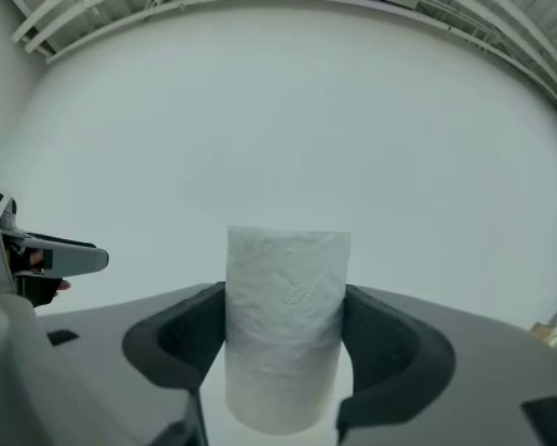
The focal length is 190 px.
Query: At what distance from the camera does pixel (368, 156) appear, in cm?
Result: 51.0 centimeters
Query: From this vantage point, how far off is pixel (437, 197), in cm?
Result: 49.1 centimeters
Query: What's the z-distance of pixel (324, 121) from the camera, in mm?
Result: 527 millimeters
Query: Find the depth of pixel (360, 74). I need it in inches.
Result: 21.7 inches
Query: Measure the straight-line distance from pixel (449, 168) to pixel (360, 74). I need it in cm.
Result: 49.7 centimeters
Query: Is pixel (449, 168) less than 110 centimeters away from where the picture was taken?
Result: Yes
